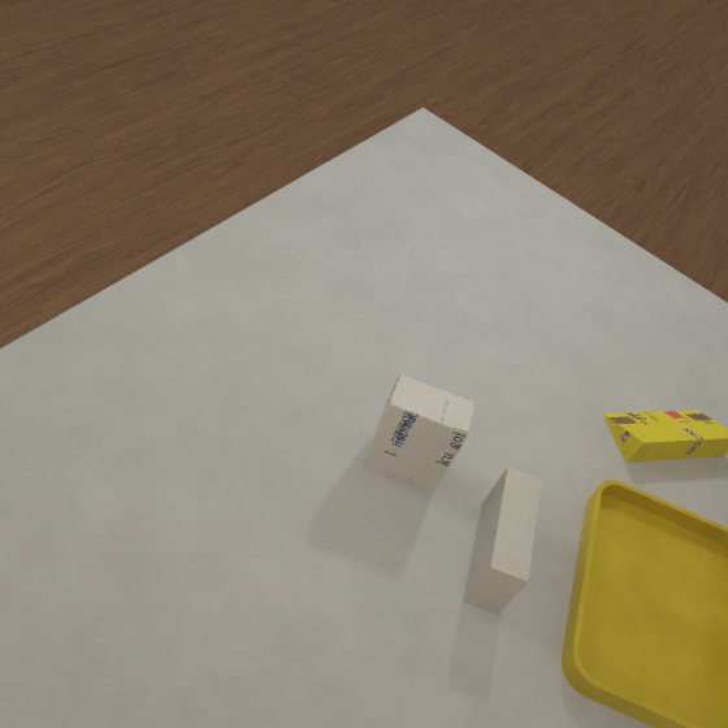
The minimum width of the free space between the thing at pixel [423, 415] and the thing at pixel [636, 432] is 19.7 cm.
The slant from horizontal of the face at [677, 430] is 30°.
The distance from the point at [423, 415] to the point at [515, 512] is 10.8 cm.
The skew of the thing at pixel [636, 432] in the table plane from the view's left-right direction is 13°.
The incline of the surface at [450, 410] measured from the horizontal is 0°.
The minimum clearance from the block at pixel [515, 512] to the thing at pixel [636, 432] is 15.2 cm.
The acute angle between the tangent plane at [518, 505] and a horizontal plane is 0°.
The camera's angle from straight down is 43°.
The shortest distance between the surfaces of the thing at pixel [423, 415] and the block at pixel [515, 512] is 4.5 cm.
